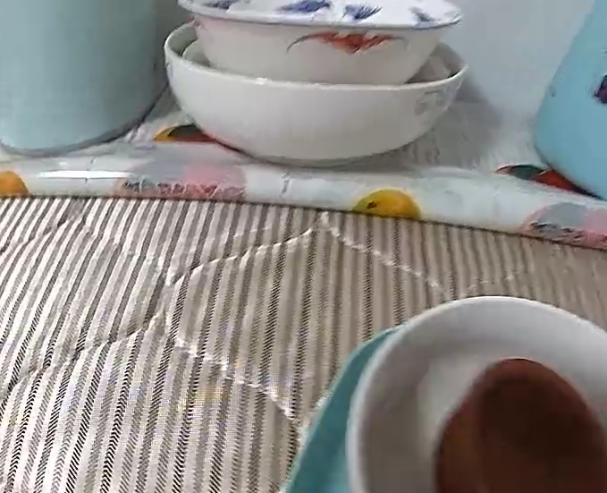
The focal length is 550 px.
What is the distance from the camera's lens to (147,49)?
375 millimetres

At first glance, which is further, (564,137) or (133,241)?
(564,137)

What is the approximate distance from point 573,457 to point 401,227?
0.194 m

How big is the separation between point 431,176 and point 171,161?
157 millimetres

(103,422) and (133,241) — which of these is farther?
(133,241)

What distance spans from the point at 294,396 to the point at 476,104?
343mm

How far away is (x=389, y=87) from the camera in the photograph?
0.283 m

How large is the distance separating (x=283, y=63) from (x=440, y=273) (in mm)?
147

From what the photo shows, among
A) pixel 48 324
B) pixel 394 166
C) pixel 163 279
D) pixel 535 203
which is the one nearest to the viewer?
pixel 48 324

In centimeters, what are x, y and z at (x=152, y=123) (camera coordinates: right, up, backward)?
(-11.6, 9.7, -40.2)

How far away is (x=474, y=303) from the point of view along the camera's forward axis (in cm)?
17.2

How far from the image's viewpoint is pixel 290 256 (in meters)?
0.304

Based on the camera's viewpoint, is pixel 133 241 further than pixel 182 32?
No

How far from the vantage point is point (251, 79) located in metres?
0.278

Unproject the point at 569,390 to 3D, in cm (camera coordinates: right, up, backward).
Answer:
(8.8, -4.6, -16.2)

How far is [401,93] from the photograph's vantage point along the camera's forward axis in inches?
11.28

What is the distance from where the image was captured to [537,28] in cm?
42.7

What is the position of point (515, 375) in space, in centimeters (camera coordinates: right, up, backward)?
(6.4, -3.8, -15.5)

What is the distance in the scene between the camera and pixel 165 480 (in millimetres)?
206

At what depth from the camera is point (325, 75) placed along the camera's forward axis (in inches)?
11.55

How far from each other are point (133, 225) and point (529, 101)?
35.9 cm

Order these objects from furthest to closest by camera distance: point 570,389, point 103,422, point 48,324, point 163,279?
point 163,279
point 48,324
point 103,422
point 570,389

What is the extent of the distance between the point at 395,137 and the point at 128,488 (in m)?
0.232
